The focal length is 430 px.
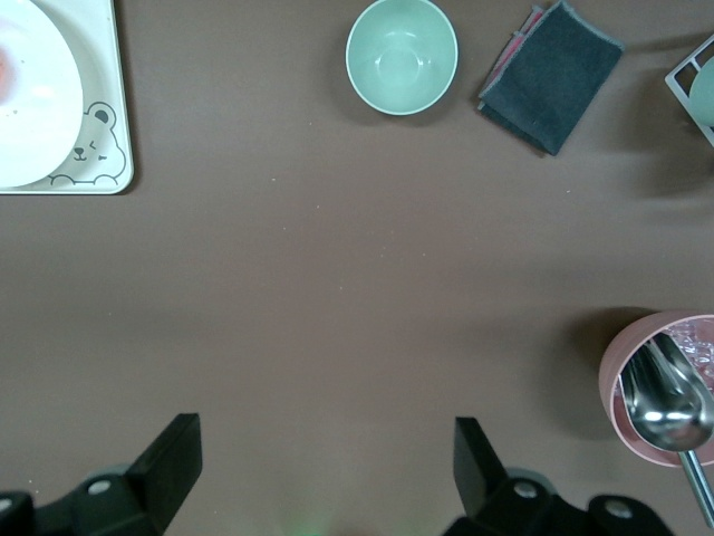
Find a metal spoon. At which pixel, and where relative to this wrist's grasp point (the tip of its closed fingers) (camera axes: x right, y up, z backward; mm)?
(667, 403), offset (398, -109, -374)

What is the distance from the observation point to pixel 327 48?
50.9 centimetres

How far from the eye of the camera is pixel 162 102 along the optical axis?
52.8 cm

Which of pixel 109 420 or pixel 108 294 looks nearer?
pixel 108 294

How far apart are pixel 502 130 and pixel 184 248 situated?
0.43m

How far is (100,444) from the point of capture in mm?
644

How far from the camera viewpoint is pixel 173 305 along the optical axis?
23.19 inches

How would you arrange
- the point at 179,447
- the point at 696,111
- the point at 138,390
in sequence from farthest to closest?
the point at 138,390
the point at 696,111
the point at 179,447

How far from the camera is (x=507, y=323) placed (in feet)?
1.91

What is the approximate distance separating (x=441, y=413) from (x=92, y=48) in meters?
0.65

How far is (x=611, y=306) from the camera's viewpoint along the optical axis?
573 millimetres

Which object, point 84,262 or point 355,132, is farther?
point 84,262

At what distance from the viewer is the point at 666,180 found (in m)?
0.53

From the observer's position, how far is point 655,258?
55.6 cm

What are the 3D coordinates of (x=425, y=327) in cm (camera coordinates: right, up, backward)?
(8.9, -7.9, -58.8)

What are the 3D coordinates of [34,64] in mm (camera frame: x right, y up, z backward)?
(-395, 249, -519)

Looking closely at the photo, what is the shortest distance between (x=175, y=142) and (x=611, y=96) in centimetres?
53.6

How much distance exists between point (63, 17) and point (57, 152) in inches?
6.18
